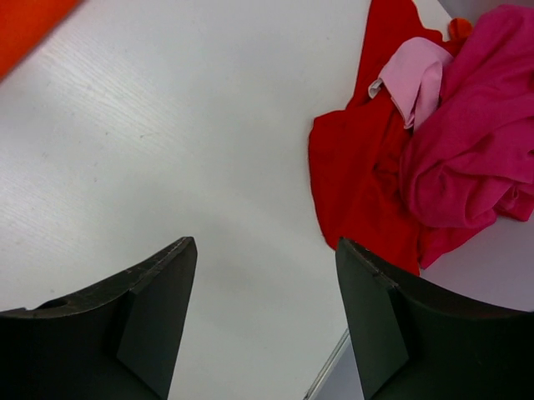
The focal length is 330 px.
Of the two upright gridlines in a rule-of-thirds overlay, which one, right or left, is more distant from the magenta-pink t-shirt at column 476, row 150?
Answer: left
Suppose I mirror this picture across its vertical axis. Would the orange-red shirt at column 25, row 21 then appear on the left or right?
Answer: right
